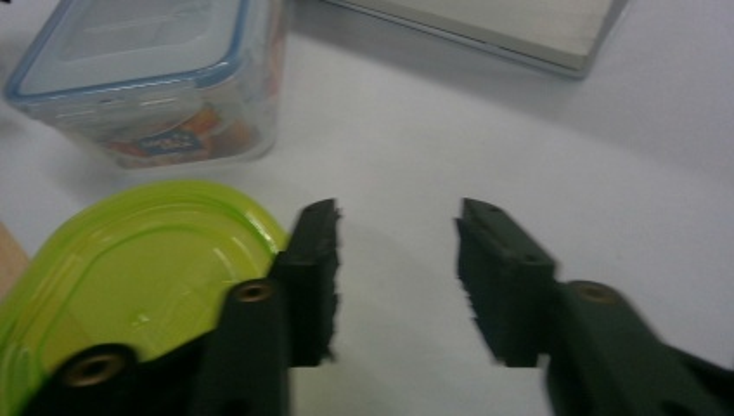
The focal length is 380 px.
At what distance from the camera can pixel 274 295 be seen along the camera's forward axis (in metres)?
0.068

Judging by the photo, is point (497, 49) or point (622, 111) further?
point (497, 49)

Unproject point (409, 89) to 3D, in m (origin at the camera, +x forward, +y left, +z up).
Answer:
(0.239, -0.027, 0.075)

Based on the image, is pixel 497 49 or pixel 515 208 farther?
pixel 497 49

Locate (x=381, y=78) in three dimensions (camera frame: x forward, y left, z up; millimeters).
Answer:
(248, -10, 85)

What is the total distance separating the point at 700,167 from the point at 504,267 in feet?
0.596

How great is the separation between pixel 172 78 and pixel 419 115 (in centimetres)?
13.3

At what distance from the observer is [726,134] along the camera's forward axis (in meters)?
0.193

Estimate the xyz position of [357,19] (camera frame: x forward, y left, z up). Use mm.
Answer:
(284, 7, 142)

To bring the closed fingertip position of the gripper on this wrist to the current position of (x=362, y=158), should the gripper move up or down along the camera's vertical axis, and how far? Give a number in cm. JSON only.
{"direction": "up", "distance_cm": 3.5}

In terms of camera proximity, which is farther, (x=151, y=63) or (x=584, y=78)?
(x=584, y=78)

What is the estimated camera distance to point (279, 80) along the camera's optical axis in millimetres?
251

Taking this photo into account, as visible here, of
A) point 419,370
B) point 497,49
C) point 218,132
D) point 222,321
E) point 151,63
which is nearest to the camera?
point 222,321

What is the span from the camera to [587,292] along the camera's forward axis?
0.068 meters

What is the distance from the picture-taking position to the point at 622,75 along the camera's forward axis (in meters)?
0.222

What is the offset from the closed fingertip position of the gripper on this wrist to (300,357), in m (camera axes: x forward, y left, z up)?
(-0.035, 0.022, -0.024)

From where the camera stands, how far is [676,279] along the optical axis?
0.528ft

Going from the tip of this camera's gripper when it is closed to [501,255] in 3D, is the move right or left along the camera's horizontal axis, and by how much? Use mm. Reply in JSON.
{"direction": "right", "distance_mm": 18}

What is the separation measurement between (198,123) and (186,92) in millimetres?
24

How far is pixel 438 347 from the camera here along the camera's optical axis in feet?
0.525

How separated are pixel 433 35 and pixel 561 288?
0.235m

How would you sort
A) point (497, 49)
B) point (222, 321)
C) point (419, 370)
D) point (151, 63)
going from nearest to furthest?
1. point (222, 321)
2. point (419, 370)
3. point (151, 63)
4. point (497, 49)

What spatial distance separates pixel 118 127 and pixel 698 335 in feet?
0.912

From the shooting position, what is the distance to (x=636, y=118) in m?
0.205

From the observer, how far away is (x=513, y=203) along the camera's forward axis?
0.620ft

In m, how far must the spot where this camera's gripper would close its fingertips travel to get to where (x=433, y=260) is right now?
0.074

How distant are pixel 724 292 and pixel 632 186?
5.7cm
